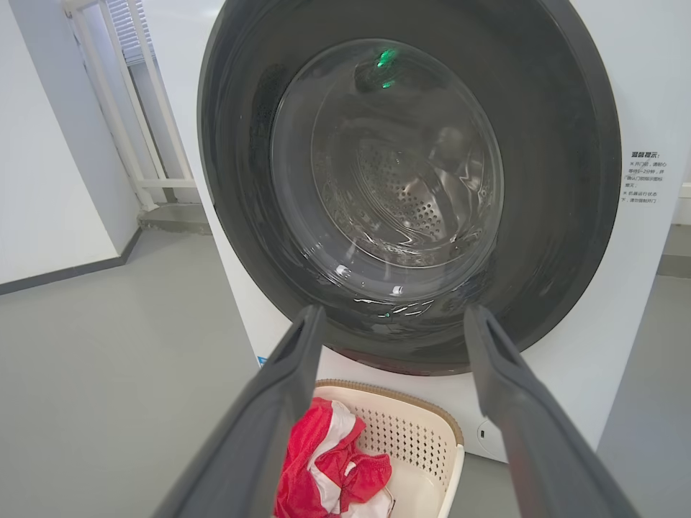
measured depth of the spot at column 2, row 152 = 1234 mm
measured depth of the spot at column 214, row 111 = 410 mm
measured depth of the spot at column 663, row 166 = 261 mm
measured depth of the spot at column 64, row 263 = 1425 mm
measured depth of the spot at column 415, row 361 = 425 mm
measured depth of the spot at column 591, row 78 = 221 mm
